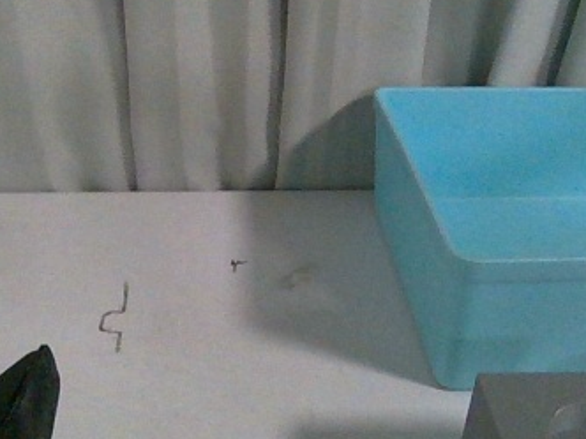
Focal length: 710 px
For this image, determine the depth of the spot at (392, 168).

About 51 centimeters from the camera.

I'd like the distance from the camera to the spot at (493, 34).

Somewhere near 56 centimeters.

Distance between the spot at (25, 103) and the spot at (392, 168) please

Somewhere around 29 centimeters.

